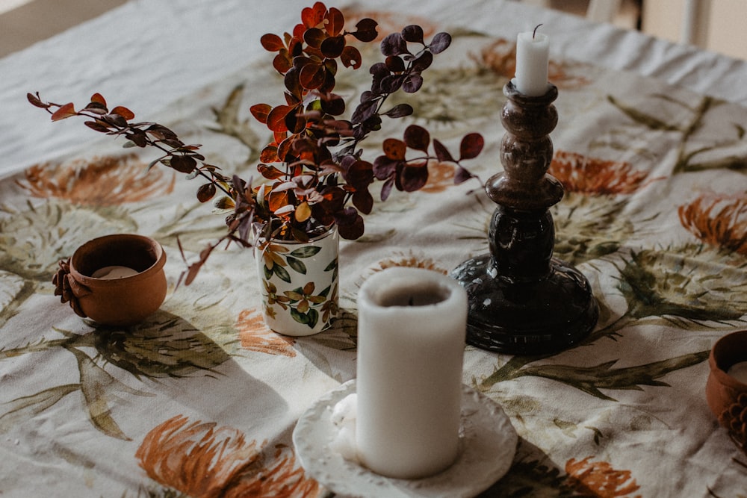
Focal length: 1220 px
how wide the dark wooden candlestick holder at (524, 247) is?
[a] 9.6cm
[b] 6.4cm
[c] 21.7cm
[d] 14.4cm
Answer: [a]
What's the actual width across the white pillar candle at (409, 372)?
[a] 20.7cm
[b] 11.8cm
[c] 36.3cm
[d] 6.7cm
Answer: [d]
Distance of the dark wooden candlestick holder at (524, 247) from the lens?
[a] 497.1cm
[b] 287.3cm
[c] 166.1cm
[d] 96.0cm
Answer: [d]
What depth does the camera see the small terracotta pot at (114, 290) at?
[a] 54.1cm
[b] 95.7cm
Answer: [b]
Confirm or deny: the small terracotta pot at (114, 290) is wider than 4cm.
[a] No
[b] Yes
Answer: [b]
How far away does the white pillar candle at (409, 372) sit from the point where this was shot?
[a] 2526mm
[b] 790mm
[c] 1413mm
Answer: [b]
